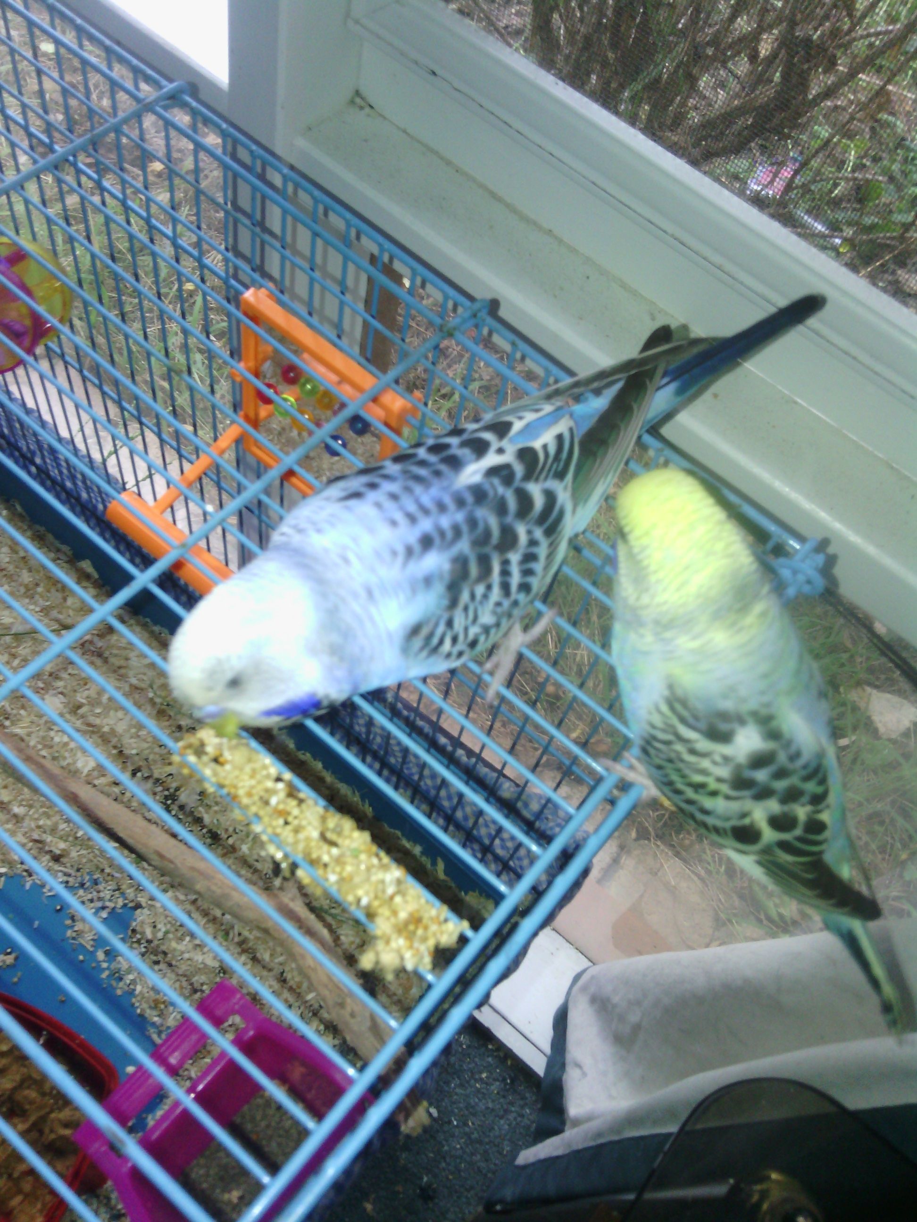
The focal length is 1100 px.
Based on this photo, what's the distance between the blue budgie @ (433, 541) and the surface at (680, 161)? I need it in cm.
Approximately 12.0 centimetres.
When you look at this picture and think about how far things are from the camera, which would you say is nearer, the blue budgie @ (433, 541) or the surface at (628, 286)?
Should be the blue budgie @ (433, 541).
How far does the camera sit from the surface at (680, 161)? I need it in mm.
Roughly 281 millimetres.
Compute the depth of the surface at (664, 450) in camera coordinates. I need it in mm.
Depth: 309 millimetres.
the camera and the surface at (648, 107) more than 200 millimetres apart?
Yes
